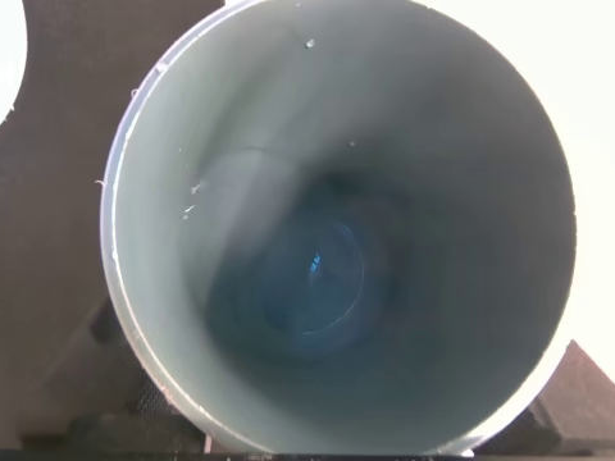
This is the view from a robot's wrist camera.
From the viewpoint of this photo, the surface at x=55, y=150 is 229 mm away.
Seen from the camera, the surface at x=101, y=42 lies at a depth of 241 mm.
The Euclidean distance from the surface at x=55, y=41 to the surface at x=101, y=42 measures 31 mm.
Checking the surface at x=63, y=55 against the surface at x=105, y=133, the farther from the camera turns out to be the surface at x=105, y=133.
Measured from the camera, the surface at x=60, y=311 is 254 mm away.
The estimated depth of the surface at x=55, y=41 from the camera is 215 mm.
